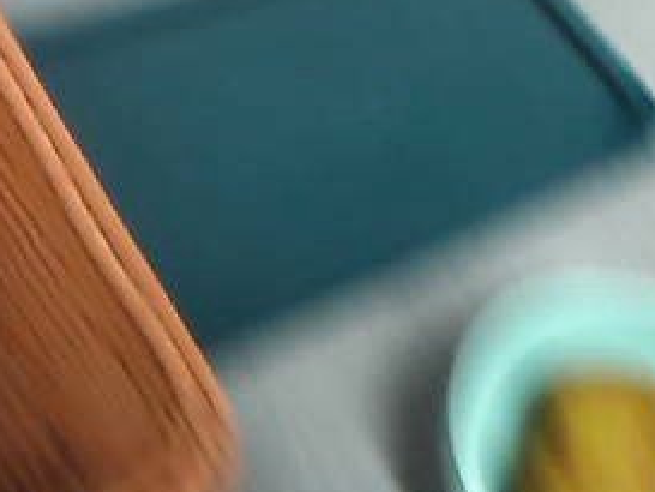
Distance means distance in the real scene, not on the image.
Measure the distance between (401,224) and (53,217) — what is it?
14.1cm

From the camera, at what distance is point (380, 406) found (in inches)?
14.86

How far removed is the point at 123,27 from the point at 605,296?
0.21 m

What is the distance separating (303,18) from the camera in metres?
0.46

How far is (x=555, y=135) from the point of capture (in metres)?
0.46

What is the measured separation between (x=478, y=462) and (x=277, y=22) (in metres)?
0.21

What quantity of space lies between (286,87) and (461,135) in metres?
0.07

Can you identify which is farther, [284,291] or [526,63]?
[526,63]

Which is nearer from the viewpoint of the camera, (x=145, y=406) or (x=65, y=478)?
(x=145, y=406)

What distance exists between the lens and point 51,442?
0.33 meters

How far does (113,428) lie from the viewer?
12.40 inches

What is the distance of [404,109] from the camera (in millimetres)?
447

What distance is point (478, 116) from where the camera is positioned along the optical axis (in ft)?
1.49

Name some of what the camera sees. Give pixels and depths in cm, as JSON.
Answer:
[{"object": "bowl", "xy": [488, 404], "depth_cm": 35.3}, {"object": "golden oval fruit", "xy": [593, 464], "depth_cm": 33.3}]

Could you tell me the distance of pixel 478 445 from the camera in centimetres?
34.2

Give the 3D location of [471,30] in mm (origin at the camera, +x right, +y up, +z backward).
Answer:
(64, 96, -481)

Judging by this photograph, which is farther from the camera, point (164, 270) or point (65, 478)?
point (164, 270)

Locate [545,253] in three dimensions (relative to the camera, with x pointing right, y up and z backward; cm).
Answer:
(8.6, -0.3, -42.7)
